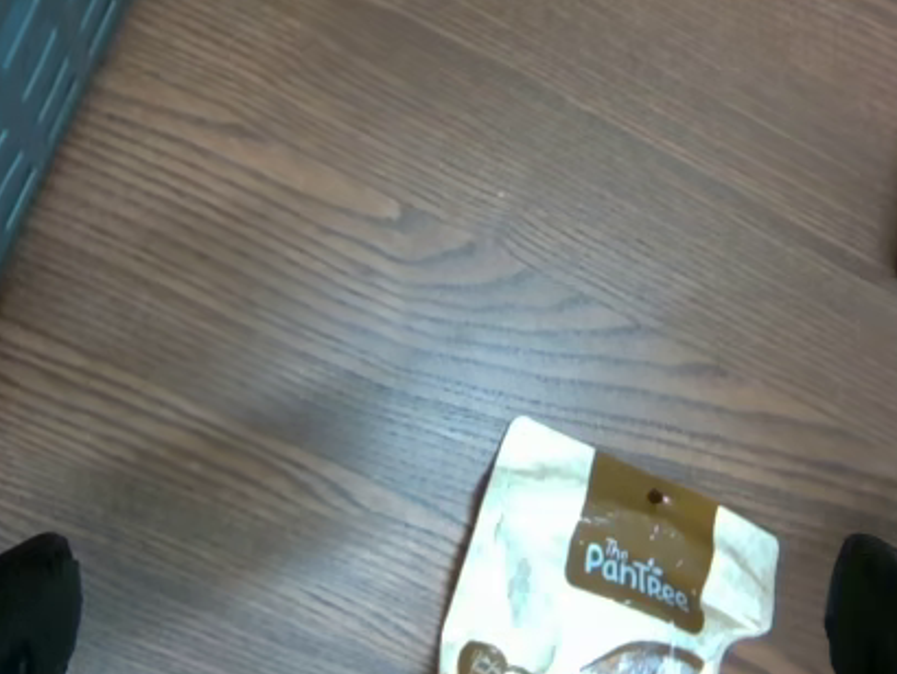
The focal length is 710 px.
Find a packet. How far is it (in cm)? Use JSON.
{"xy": [618, 576], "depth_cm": 31.6}
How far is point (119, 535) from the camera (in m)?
0.298
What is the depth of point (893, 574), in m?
0.080
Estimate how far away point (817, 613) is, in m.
0.089
